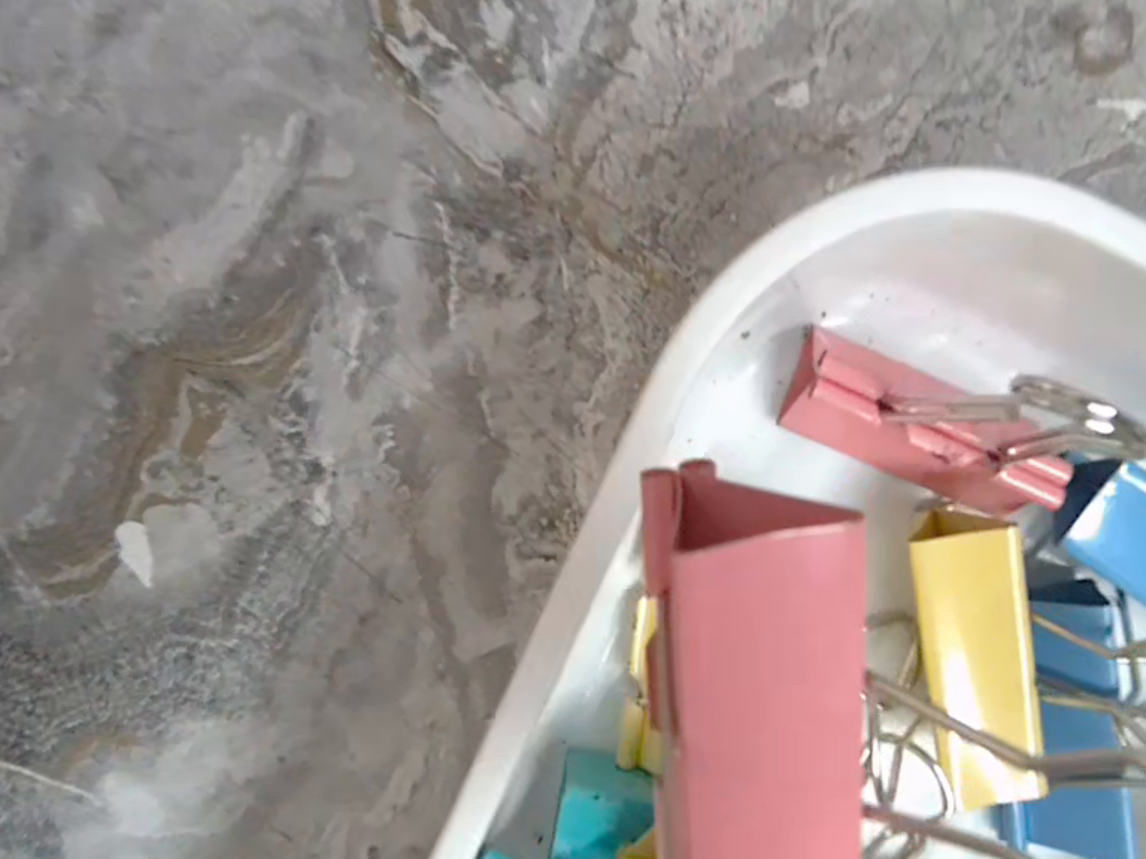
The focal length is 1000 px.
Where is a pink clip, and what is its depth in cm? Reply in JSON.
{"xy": [845, 386], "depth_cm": 18.4}
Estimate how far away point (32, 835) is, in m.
0.21
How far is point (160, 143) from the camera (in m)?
0.19
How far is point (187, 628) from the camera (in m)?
0.20
